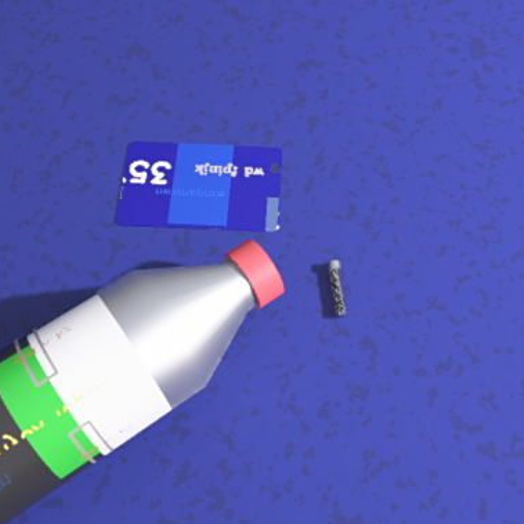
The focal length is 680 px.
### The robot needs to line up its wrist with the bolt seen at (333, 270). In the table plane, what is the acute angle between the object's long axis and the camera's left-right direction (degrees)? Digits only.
85

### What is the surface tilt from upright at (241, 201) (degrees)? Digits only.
90

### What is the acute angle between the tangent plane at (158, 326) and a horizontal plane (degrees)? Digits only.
16

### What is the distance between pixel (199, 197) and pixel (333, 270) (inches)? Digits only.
3

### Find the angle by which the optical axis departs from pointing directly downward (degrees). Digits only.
26

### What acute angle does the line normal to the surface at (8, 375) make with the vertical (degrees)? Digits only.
15

